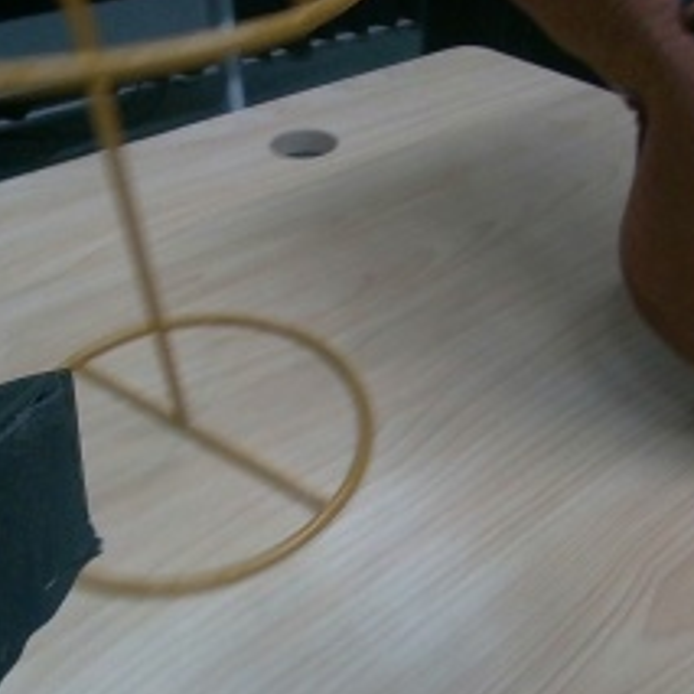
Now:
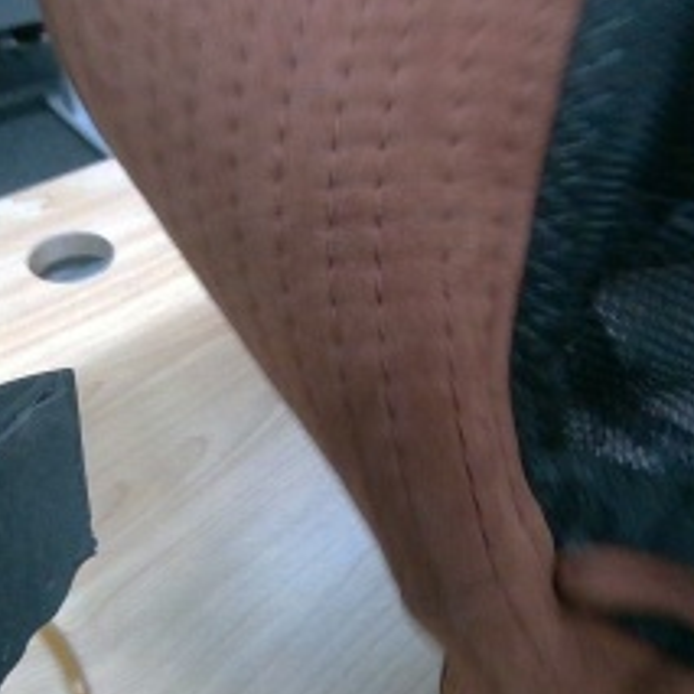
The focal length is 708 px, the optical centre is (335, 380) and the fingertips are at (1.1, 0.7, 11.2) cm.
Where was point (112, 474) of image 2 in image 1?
[358, 269]
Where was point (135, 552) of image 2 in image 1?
[384, 314]
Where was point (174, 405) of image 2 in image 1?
[407, 229]
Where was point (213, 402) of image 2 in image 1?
[439, 228]
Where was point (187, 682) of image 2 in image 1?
[442, 384]
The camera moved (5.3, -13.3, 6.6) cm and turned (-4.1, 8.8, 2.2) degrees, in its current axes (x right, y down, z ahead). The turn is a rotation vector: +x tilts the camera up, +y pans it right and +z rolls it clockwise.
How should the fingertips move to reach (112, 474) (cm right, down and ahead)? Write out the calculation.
Same point in image 1: (358, 269)
Lens distortion: small
With the camera's turn undone = (358, 269) rotated by (4.1, -8.8, -2.2) degrees = (243, 217)
Parallax in y = 217 − 474 = -257 px
Pixels from centre = 217 − 380 = -163 px
Depth = (focal length × move down − pixels from centre × move ahead) ÷ parallax = (708 × (-13.3) − (-163) × 6.6) ÷ (-257) = (-9416.4 − (-1075.8)) ÷ (-257) = -8340.6 ÷ (-257) = 32.5 cm
Right of the camera = (x − centre x) × depth ÷ focal length = (112 − 335) × 32.5 ÷ 708 = -10.2 cm
Down from the camera = (y − centre y) × depth ÷ focal length = (474 − 380) × 32.5 ÷ 708 = 4.3 cm
From the fingertips = (right, down, depth) − fingertips = (-10.2, 4.3, 32.5) − (1.1, 0.7, 11.2) = (-11.3, 3.6, 21.3) cm
Would closing now pinch that exact spot? no
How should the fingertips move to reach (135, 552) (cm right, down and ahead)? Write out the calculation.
Same point in image 1: (384, 314)
Lens distortion: small
With the camera's turn undone = (384, 314) rotated by (4.1, -8.8, -2.2) degrees = (271, 262)
Parallax in y = 262 − 552 = -290 px
Pixels from centre = 262 − 380 = -118 px
Depth = (focal length × move down − pixels from centre × move ahead) ÷ parallax = (708 × (-13.3) − (-118) × 6.6) ÷ (-290) = (-9416.4 − (-778.8)) ÷ (-290) = -8637.6 ÷ (-290) = 29.8 cm
Right of the camera = (x − centre x) × depth ÷ focal length = (135 − 335) × 29.8 ÷ 708 = -8.4 cm
Down from the camera = (y − centre y) × depth ÷ focal length = (552 − 380) × 29.8 ÷ 708 = 7.2 cm
From the fingertips = (right, down, depth) − fingertips = (-8.4, 7.2, 29.8) − (1.1, 0.7, 11.2) = (-9.5, 6.5, 18.6) cm
Would closing now pinch that exact spot? no
